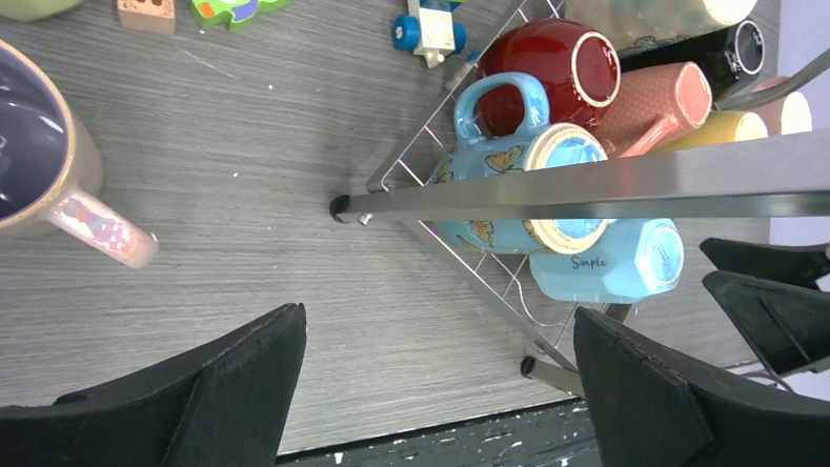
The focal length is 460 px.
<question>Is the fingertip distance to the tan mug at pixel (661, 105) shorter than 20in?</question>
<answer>Yes.</answer>
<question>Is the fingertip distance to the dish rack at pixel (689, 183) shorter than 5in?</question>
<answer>Yes.</answer>
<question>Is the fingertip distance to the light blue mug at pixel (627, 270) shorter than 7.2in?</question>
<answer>No.</answer>
